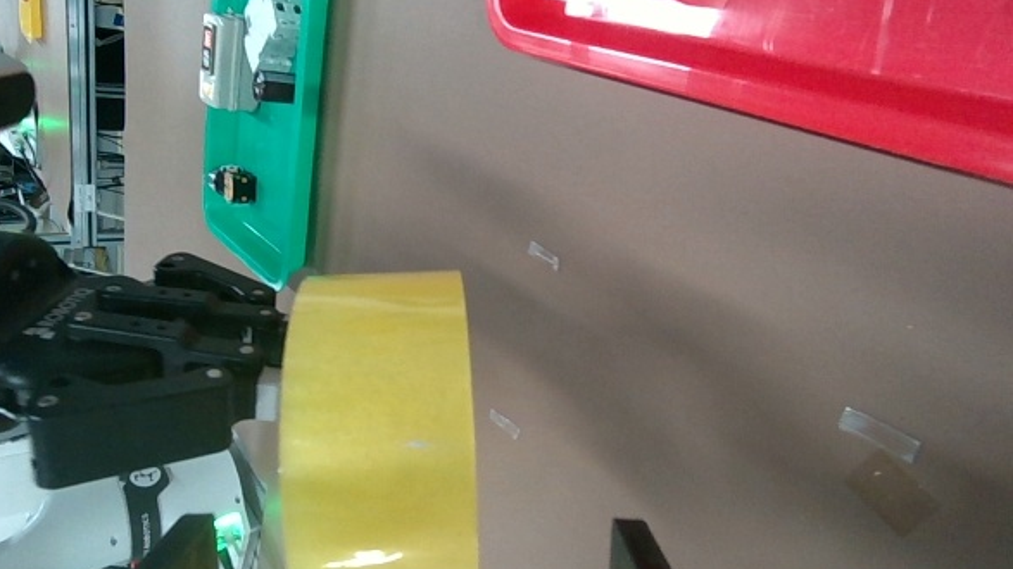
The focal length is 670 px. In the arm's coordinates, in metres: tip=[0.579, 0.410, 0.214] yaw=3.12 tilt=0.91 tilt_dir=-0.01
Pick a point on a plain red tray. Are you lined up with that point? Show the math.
Plain red tray: at (846, 25)
Going straight down, the gripper lands at: (820, 380)
Gap right in the picture ≈ 0.005 m
Gap up in the picture ≈ 0.153 m
Picture right, in the arm's axes = (cos(yaw), sin(yaw)) = (cos(3.12), sin(3.12)) = (-1.000, 0.022)
Picture up, in the arm's axes = (-sin(yaw), cos(yaw)) = (-0.022, -1.000)
Move = gap right · picture right + gap up · picture up = 0.005 · (-1.000, 0.022) + 0.153 · (-0.022, -1.000) = (-0.008, -0.153) m
Goal = tip + move = (0.579, 0.410) + (-0.008, -0.153) = (0.571, 0.257) m
Distance to move = √((-0.008)² + (-0.153)²) = 0.153 m
Lined up (within 0.02 m)? 0.153 ≥ 0.02, so no
